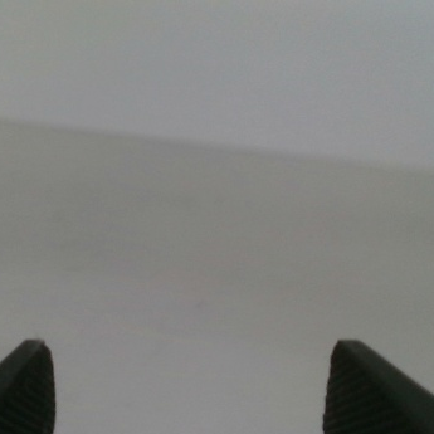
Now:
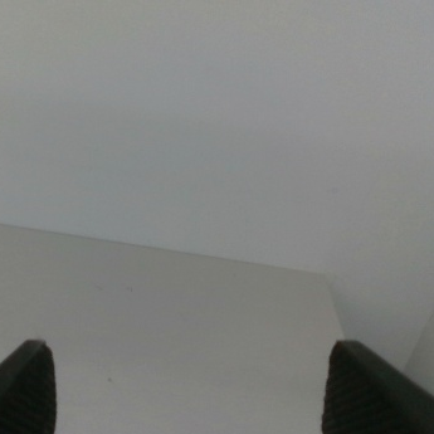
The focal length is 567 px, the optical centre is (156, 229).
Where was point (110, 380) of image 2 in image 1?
[201, 305]
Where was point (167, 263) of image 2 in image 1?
[257, 170]
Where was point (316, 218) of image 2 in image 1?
[428, 112]
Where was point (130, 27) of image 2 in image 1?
out of view
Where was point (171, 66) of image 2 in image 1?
out of view
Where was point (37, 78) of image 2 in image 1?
out of view
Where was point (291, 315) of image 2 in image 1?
[394, 224]
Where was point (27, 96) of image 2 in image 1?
out of view
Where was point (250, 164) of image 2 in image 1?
[352, 55]
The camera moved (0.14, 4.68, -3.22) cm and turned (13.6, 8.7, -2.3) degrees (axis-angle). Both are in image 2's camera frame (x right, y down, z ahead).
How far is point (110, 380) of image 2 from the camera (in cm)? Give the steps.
Same point in image 1: (201, 305)
Lens distortion: small
Without the rotation = (201, 305) rotated by (-13.6, -8.7, 2.3) degrees = (108, 450)
Disparity in y = 450 - 380 = 70 px
Pixels from centre = 450 - 229 = 221 px
Depth = (focal length * move down - pixels from centre * move ahead) / disparity = (567 * 4.68 - 221 * (-3.22)) / 70 = (2653.56 - (-711.62)) / 70 = 3365.18 / 70 = 48.1 cm
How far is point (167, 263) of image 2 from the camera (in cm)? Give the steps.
Same point in image 1: (257, 170)
Lens distortion: small
Without the rotation = (257, 170) rotated by (-13.6, -8.7, 2.3) degrees = (169, 308)
Disparity in y = 308 - 263 = 45 px
Pixels from centre = 308 - 229 = 79 px
Depth = (focal length * move down - pixels from centre * move ahead) / disparity = (567 * 4.68 - 79 * (-3.22)) / 45 = (2653.56 - (-254.38)) / 45 = 2907.94 / 45 = 64.6 cm
